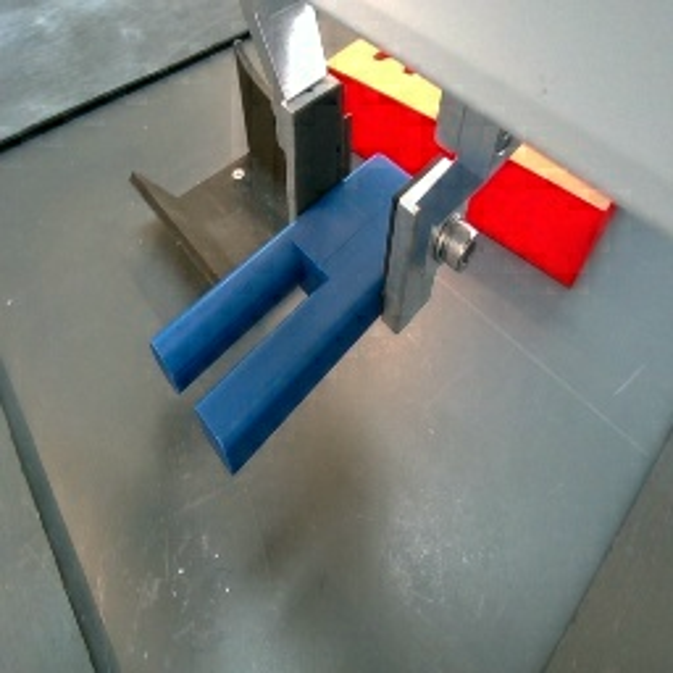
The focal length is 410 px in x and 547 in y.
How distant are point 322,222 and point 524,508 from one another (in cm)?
14.9

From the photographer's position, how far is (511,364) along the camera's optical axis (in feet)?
0.817

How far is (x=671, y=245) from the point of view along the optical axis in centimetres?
29.8

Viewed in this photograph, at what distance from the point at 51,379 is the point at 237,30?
0.375 metres

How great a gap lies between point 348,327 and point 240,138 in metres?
0.295

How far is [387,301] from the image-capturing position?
0.139 m

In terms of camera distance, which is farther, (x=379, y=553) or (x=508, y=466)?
(x=508, y=466)

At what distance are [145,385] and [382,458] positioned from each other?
14.4 centimetres

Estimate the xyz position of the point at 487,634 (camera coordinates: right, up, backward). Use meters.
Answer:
(0.070, -0.097, -0.178)

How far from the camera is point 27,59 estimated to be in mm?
385

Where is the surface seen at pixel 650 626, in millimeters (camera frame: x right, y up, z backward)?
(122, -82, -155)

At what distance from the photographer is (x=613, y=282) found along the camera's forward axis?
0.281 m

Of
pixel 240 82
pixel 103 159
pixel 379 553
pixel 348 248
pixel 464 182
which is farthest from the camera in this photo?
pixel 103 159

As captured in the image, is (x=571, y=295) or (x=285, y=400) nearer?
(x=285, y=400)

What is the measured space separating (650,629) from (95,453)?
0.262m

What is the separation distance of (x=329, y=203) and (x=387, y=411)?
0.109 meters

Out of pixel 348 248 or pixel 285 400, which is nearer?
pixel 285 400

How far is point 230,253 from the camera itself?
29.2 cm

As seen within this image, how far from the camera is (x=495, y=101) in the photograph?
0.215 feet

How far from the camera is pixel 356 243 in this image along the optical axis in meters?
0.148

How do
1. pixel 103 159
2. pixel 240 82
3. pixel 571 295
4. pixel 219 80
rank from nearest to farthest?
pixel 571 295, pixel 240 82, pixel 103 159, pixel 219 80

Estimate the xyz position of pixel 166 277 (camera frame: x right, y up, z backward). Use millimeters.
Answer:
(-115, 33, -293)

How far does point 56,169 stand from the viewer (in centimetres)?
36.3
